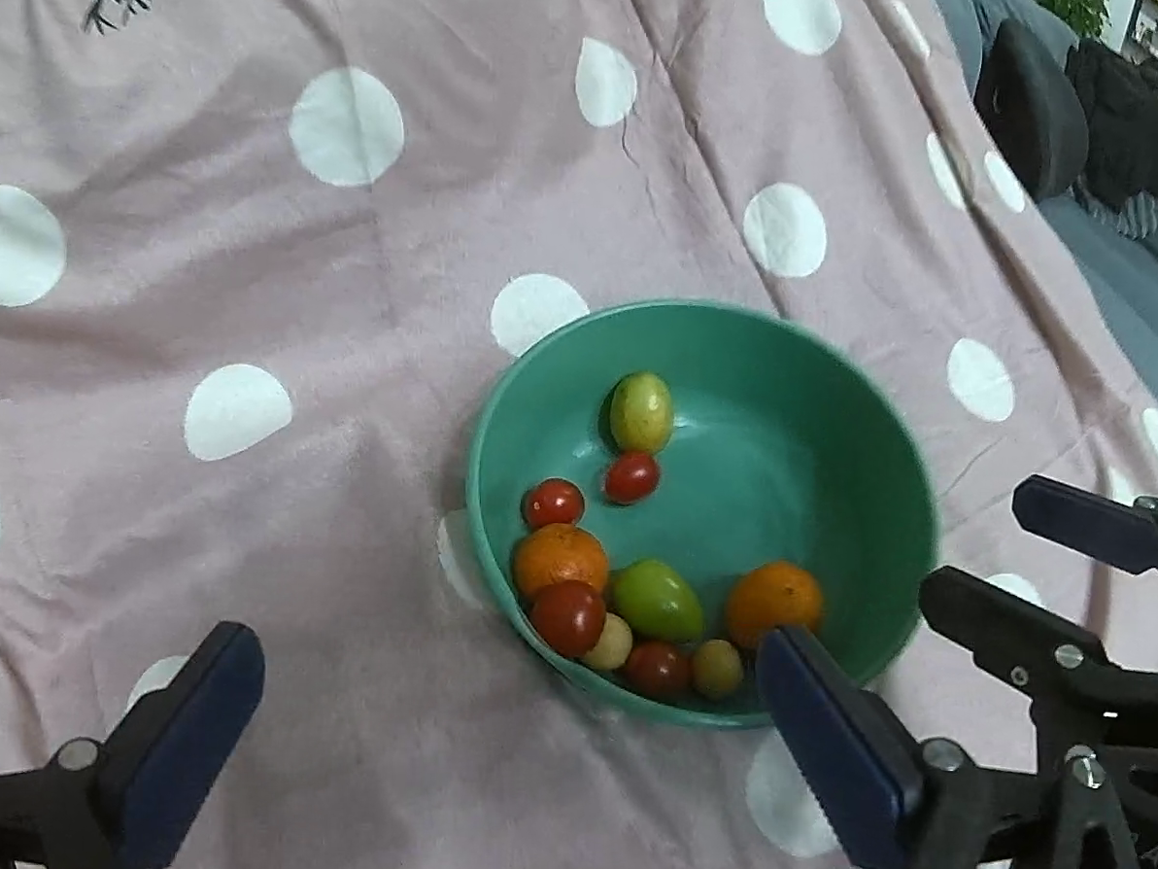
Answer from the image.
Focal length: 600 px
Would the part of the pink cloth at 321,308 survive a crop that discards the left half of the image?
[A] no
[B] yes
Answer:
[A] no
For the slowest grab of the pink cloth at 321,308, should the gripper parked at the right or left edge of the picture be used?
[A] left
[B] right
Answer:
[B] right
